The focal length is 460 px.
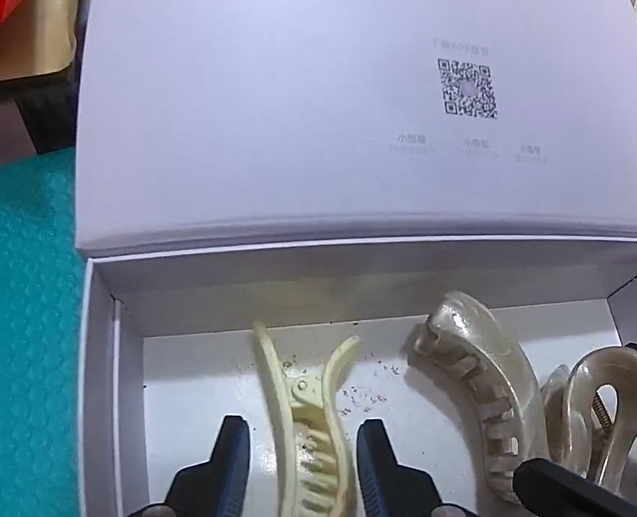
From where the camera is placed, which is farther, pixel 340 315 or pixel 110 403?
pixel 340 315

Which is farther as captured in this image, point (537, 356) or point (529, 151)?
point (537, 356)

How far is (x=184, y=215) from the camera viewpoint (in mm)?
108

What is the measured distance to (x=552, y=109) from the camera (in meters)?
0.132

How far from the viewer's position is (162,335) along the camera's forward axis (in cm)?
14.7

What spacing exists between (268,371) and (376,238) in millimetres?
62

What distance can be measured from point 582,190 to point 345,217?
84mm

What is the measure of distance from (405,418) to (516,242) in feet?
0.232

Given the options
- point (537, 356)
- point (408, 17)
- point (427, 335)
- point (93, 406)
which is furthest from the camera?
point (537, 356)

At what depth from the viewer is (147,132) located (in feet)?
0.354

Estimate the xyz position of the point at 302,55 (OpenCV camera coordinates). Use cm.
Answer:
(-0.4, -5.6, 11.7)

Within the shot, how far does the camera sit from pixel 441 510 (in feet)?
0.244

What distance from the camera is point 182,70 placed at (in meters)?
0.110

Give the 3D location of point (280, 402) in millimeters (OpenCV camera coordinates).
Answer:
(-11, 44, 134)

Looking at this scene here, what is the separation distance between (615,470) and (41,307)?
0.704ft

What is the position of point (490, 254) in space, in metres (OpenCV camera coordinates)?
(0.053, -0.002, 0.133)

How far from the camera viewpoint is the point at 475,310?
0.138m

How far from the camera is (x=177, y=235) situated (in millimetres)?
108

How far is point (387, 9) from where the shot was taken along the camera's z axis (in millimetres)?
123

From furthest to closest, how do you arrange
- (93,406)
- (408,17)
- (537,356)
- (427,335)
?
1. (537,356)
2. (427,335)
3. (408,17)
4. (93,406)

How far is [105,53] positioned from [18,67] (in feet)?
0.199

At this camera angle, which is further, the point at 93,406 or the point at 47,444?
the point at 47,444

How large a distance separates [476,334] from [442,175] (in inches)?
1.99
